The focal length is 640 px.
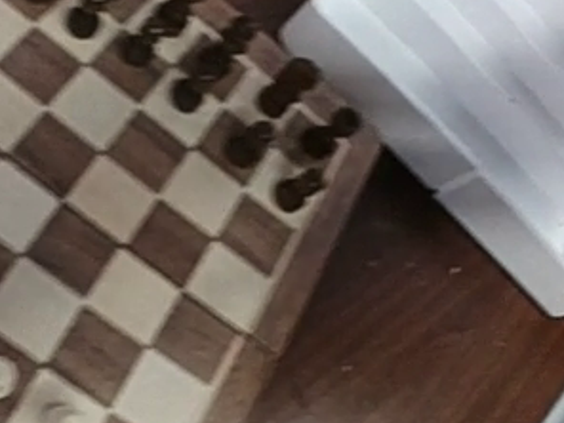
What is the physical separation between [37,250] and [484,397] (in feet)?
0.879

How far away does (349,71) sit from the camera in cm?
35.2

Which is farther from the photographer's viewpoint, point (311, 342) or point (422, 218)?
point (422, 218)

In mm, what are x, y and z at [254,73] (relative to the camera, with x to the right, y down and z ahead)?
(-14, -70, 318)

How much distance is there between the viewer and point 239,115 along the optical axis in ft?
0.998

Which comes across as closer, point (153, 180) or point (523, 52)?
point (153, 180)

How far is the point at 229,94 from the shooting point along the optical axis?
305 mm

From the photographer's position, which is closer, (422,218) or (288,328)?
(288,328)

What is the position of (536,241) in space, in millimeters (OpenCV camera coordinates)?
(155, 17, 371)

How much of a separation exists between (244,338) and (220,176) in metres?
0.073

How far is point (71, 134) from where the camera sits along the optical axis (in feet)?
0.844

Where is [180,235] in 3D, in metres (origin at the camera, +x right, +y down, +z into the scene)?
(-0.043, 0.010, 0.268)

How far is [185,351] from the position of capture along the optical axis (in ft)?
0.829

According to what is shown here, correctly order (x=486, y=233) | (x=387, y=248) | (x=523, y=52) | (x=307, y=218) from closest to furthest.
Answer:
(x=307, y=218) → (x=387, y=248) → (x=486, y=233) → (x=523, y=52)

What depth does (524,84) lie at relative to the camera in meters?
0.476

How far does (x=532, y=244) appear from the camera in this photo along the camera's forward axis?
0.375 m

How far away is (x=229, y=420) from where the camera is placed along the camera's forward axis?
0.828ft

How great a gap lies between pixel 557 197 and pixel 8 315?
381 mm

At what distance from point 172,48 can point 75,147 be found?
0.074m

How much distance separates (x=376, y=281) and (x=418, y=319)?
35 mm

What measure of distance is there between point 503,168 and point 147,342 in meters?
0.288

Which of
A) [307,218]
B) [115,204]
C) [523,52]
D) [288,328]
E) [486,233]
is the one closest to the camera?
[115,204]

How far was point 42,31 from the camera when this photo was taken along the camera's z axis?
265 millimetres
